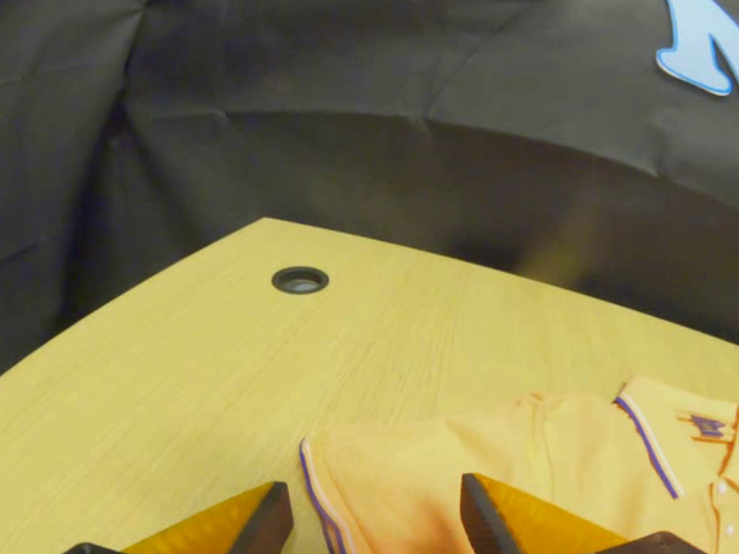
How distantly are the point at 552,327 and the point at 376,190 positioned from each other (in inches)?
11.88

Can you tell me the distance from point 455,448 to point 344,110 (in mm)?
467

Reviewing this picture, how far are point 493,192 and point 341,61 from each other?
0.290m

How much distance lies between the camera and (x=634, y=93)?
0.311 m

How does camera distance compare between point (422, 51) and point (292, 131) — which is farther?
point (292, 131)

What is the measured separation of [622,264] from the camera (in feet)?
1.309

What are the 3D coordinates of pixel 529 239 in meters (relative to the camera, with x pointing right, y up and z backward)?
(0.202, 0.058, -0.440)

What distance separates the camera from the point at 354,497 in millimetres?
157

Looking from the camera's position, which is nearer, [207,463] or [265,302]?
[207,463]

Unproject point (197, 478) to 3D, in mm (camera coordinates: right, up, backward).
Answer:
(-94, -118, -154)

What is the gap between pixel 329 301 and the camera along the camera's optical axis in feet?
1.110

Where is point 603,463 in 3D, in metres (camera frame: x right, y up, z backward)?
(0.151, -0.130, -0.173)

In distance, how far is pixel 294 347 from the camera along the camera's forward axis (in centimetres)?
27.3

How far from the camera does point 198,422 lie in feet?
0.629

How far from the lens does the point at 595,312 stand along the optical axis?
1.184ft

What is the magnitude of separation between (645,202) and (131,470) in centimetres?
56.8

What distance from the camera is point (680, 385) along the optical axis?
248mm

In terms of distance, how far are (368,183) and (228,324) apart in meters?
0.300

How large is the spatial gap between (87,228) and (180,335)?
0.571 m

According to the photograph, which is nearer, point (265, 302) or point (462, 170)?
point (265, 302)

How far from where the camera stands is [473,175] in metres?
0.436

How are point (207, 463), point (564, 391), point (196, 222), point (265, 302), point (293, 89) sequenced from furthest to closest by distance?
point (196, 222)
point (293, 89)
point (265, 302)
point (564, 391)
point (207, 463)

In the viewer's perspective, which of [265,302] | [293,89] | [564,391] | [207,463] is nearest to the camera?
[207,463]
